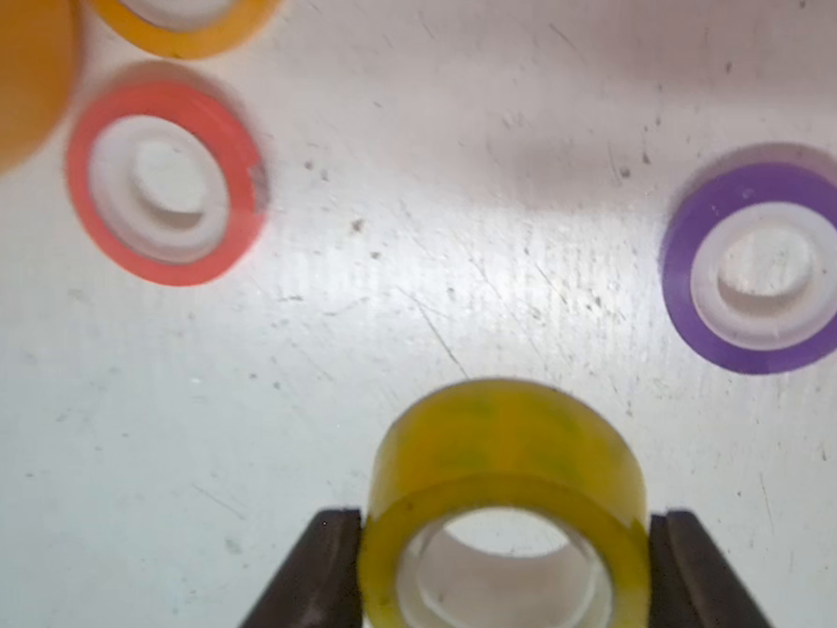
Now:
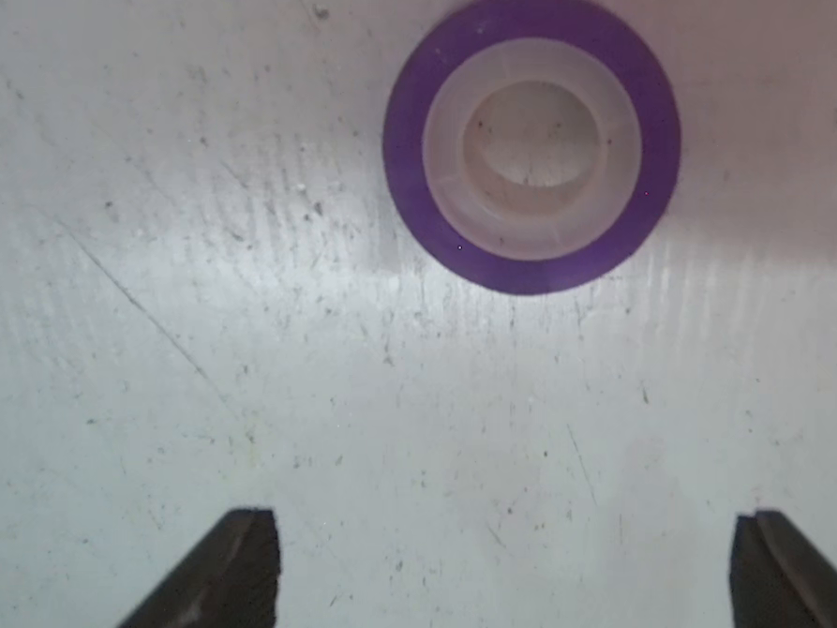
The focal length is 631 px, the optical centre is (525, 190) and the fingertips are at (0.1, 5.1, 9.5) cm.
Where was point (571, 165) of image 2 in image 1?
[787, 281]
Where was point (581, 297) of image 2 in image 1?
[784, 377]
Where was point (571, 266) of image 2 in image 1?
[784, 356]
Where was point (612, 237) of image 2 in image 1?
[818, 339]
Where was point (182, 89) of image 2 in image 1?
[519, 217]
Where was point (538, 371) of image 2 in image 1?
[742, 429]
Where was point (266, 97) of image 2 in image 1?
[576, 225]
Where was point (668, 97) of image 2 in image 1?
out of view
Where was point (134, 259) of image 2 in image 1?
[460, 328]
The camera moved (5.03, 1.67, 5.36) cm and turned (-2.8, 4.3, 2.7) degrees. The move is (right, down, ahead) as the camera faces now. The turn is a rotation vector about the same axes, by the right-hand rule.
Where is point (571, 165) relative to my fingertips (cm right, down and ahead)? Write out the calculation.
Match in image 1: (787, 281)
Lens distortion: small
With the camera's turn undone = (787, 281) rotated by (2.8, -4.3, -2.7) degrees = (735, 237)
Disparity in x = 735 − 571 = 164 px
Pixels from centre = 735 − 525 = 210 px
Depth = (focal length × move right − pixels from centre × move ahead) / disparity = (631 × 5.03 − 210 × 5.36) / 164 = (3173.93 − 1125.6) / 164 = 2048.33 / 164 = 12.5 cm
Right of the camera = (x − centre x) × depth / focal length = (571 − 525) × 12.5 / 631 = 0.9 cm
Down from the camera = (y − centre y) × depth / focal length = (165 − 190) × 12.5 / 631 = -0.5 cm
From the fingertips = (right, down, depth) − fingertips = (0.9, -0.5, 12.5) − (0.1, 5.1, 9.5) = (0.8, -5.6, 3.0) cm
Is that point where the fingertips would close? no
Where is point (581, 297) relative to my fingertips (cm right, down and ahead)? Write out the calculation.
Match in image 1: (784, 377)
Lens distortion: small
With the camera's turn undone = (784, 377) rotated by (2.8, -4.3, -2.7) degrees = (735, 329)
Disparity in x = 735 − 581 = 154 px
Pixels from centre = 735 − 525 = 210 px
Depth = (focal length × move right − pixels from centre × move ahead) / disparity = (631 × 5.03 − 210 × 5.36) / 154 = (3173.93 − 1125.6) / 154 = 2048.33 / 154 = 13.3 cm
Right of the camera = (x − centre x) × depth / focal length = (581 − 525) × 13.3 / 631 = 1.2 cm
Down from the camera = (y − centre y) × depth / focal length = (297 − 190) × 13.3 / 631 = 2.3 cm
From the fingertips = (right, down, depth) − fingertips = (1.2, 2.3, 13.3) − (0.1, 5.1, 9.5) = (1.1, -2.8, 3.8) cm
Is that point where the fingertips would close? no
